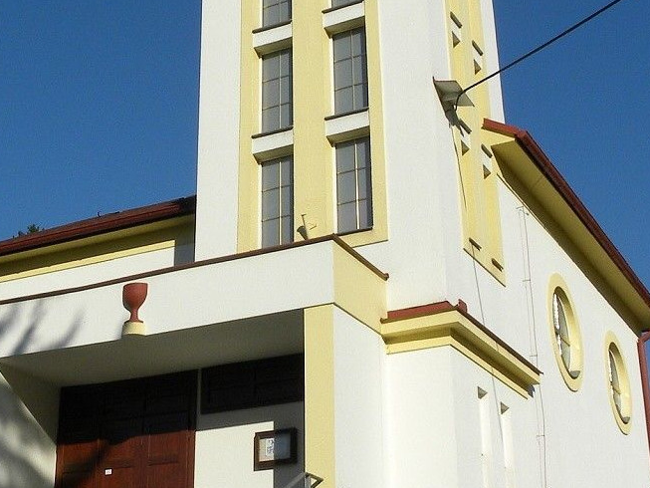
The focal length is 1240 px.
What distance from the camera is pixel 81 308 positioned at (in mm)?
15607

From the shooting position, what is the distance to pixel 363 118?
16779mm

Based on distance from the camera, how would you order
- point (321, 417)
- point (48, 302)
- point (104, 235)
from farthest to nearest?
point (104, 235), point (48, 302), point (321, 417)

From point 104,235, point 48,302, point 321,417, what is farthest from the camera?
point 104,235

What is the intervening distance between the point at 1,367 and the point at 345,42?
6624 mm

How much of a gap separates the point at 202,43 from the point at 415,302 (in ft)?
18.8

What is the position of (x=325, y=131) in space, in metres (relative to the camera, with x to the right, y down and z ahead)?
(0.00, -1.53, 16.89)

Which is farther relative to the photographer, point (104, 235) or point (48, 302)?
point (104, 235)

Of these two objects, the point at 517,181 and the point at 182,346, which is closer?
the point at 182,346

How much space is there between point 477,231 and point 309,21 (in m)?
3.86

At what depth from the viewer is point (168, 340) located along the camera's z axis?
49.7 ft

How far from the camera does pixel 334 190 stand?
16.6 metres

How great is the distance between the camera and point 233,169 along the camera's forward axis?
1725cm

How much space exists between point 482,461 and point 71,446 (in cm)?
555

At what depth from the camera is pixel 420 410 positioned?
1462cm

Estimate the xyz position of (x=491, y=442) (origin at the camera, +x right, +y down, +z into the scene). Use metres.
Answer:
(2.00, 2.40, 15.52)

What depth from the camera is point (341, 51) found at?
57.8ft

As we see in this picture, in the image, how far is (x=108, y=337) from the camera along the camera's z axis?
1522 cm

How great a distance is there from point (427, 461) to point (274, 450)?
2.00m

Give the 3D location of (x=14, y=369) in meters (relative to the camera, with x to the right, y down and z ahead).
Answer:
(-4.12, 1.68, 16.22)

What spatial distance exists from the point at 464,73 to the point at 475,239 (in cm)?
302

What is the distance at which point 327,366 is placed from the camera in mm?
13601
